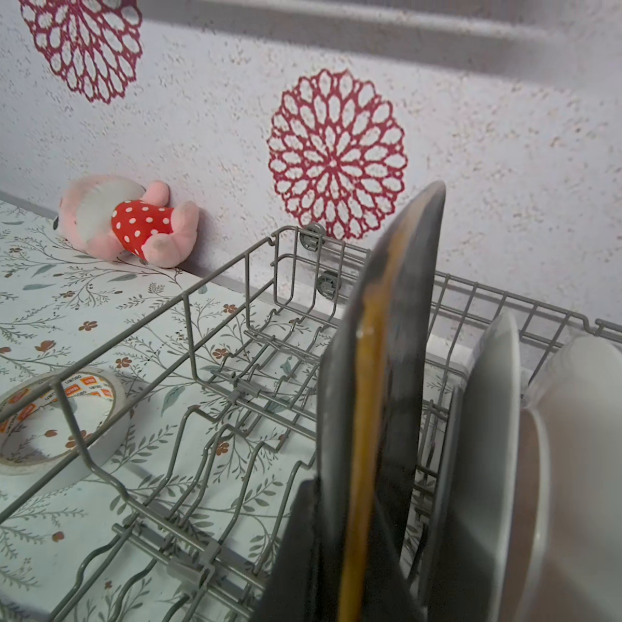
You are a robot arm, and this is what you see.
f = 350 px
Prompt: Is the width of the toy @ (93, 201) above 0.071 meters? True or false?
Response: True.

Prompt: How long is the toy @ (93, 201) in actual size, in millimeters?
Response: 178 millimeters.

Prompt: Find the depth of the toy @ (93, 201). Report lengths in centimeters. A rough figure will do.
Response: 45 centimeters.

